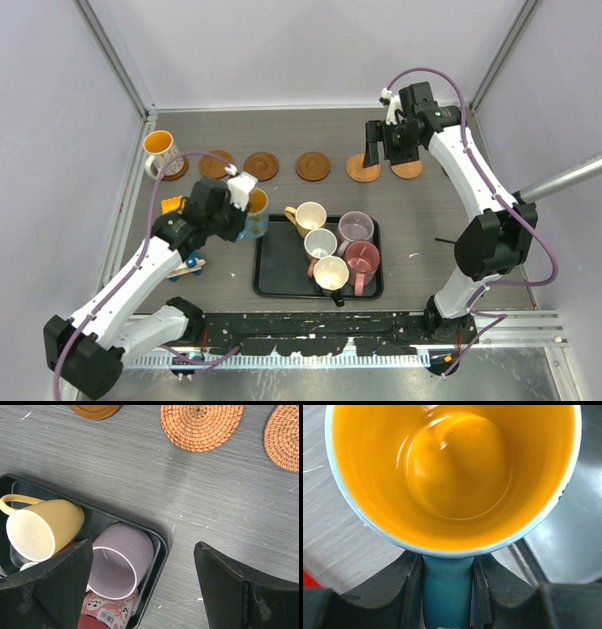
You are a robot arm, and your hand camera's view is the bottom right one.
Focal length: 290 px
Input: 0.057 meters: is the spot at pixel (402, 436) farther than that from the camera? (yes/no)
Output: Yes
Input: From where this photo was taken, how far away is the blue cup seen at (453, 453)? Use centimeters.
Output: 14.8 centimeters
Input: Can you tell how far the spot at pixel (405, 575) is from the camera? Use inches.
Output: 3.6 inches
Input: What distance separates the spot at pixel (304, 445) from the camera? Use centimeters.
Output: 27.9 centimeters
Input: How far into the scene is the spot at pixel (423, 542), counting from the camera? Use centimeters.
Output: 9.4 centimeters
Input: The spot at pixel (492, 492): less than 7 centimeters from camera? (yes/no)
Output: No
